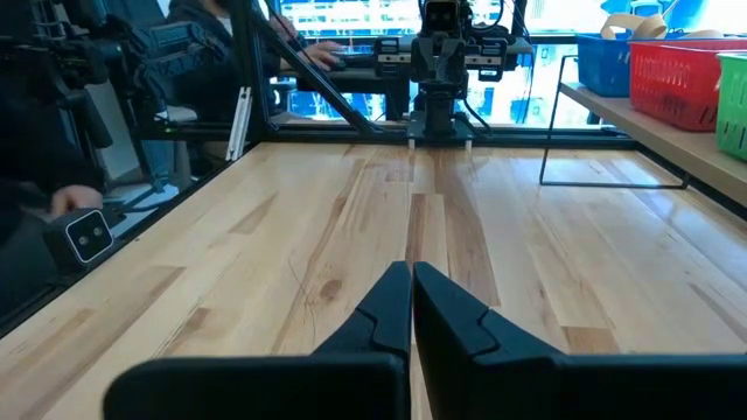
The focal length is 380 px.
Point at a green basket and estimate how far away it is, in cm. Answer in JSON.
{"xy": [727, 146], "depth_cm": 24.9}
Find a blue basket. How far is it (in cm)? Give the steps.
Position in the image: (602, 53)
Edge pixels: (603, 39), (603, 95)
Apparent size = 95 − 39 = 56 px
Real size ≈ 6.0 cm
Distance = focal length × real size ÷ apparent size = 380 × 6.0 ÷ 56 = 40.7 cm
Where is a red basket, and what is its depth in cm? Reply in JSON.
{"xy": [675, 71], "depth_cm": 30.2}
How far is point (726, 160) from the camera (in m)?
0.240
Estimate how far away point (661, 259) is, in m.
0.374
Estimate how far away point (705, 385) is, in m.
0.036
